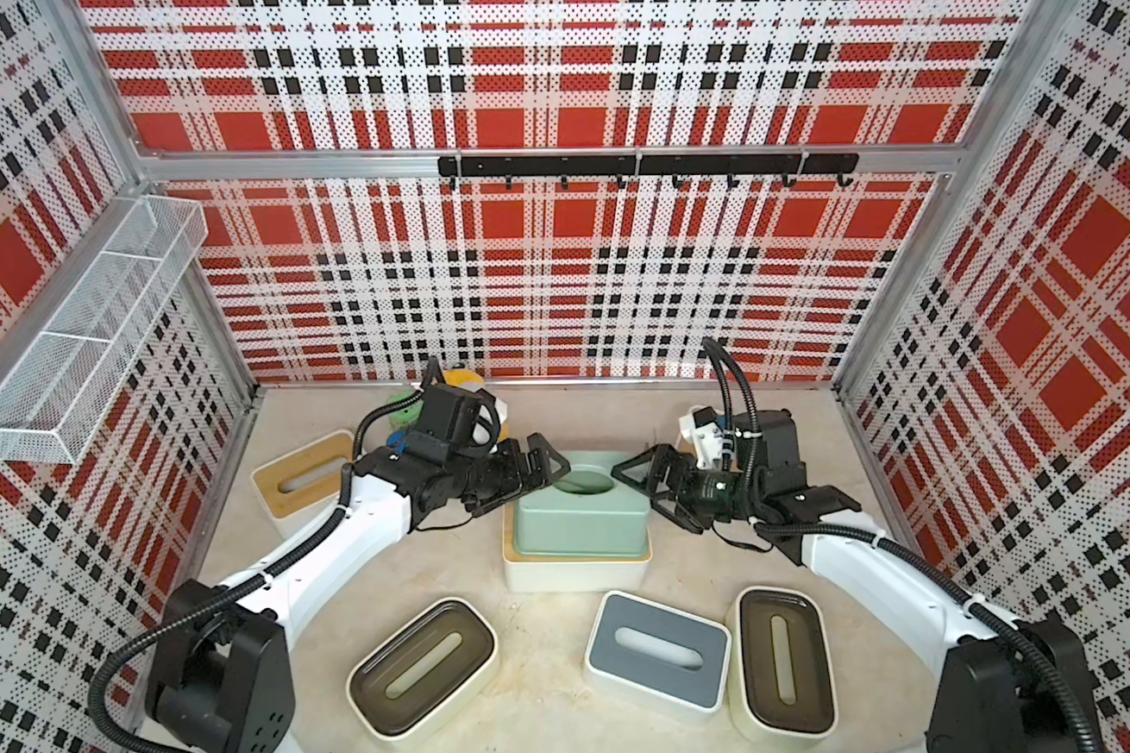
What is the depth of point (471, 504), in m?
0.740
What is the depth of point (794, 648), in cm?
83.8
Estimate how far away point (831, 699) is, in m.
0.786
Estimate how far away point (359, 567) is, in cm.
56.7
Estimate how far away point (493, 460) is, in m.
0.752
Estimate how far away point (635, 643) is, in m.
0.868
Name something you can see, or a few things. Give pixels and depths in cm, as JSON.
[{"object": "white box grey lid", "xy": [641, 654], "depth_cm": 87.4}]
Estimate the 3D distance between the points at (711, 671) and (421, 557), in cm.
45.4
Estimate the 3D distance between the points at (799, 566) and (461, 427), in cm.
37.1
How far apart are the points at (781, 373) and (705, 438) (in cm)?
55.2
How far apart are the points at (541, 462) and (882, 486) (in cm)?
74.6
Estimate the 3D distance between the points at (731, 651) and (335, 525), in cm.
56.9
